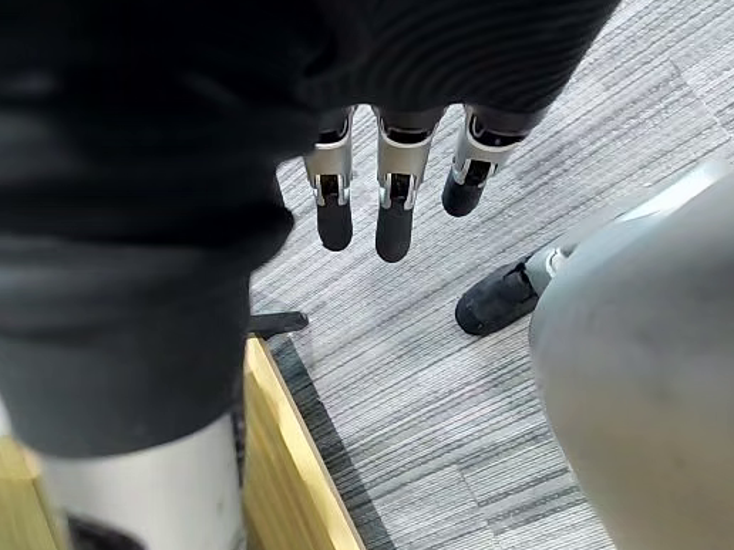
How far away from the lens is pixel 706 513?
92 mm

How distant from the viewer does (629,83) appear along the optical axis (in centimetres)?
48.5

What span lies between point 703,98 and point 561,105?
0.141 m

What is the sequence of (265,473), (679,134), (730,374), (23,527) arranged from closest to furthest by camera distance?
(730,374) → (23,527) → (679,134) → (265,473)

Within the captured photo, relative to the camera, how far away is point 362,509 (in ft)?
2.001

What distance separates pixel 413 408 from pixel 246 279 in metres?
0.554

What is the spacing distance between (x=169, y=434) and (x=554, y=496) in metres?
0.575

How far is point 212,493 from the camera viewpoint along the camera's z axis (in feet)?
0.221

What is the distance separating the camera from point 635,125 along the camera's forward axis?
0.482m

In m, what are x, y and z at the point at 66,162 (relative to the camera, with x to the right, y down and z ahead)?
(-0.029, -0.011, 0.040)

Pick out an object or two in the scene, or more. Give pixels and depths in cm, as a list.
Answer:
- floor [390,395]: 59.3 cm

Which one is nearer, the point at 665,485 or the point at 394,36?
the point at 394,36

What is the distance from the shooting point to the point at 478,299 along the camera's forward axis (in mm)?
525

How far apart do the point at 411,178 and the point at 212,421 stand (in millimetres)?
127

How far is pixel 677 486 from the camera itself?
0.319 ft

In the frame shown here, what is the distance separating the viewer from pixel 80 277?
4.6cm

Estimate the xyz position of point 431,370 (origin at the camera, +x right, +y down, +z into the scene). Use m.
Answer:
(0.086, 0.127, 0.571)

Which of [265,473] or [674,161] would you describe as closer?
[674,161]
